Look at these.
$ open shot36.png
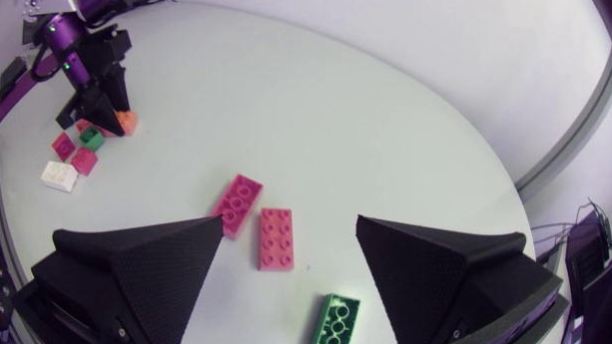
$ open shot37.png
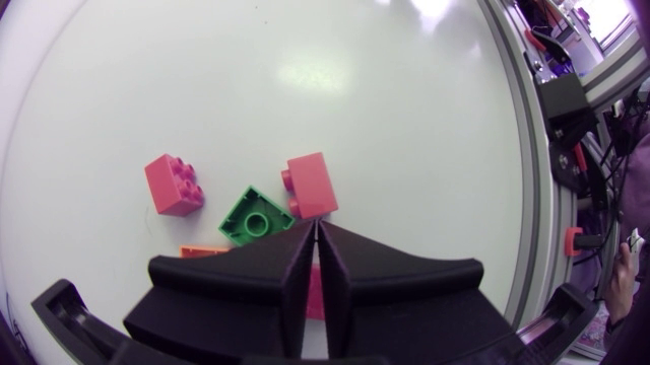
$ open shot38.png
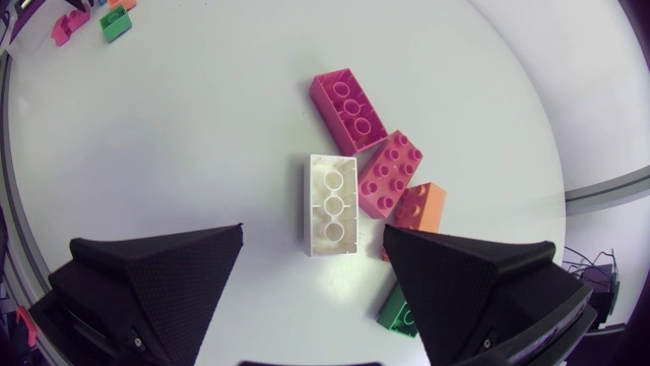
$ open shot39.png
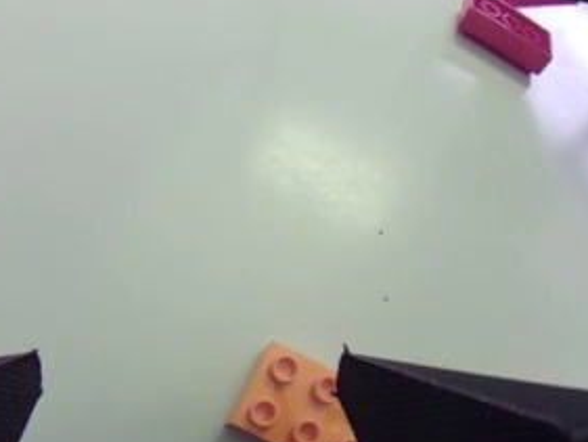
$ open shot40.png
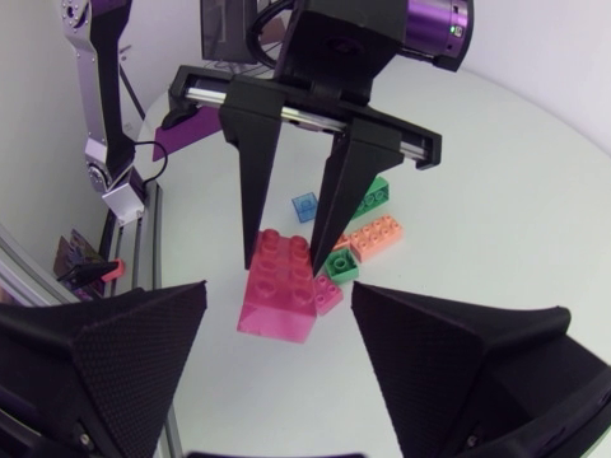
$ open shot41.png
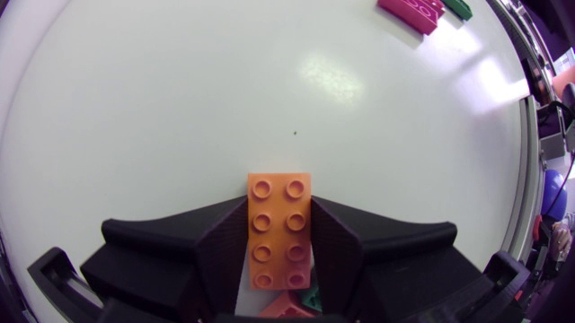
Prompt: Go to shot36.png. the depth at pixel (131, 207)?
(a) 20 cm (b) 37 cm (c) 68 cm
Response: a

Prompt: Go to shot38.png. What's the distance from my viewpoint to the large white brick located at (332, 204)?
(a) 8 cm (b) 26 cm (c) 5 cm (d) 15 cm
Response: d

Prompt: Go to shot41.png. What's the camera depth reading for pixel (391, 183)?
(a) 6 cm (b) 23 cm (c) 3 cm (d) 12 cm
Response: d

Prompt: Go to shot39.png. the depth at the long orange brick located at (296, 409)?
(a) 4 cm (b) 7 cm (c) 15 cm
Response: c

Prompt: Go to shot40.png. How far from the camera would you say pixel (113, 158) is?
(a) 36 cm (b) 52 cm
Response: a

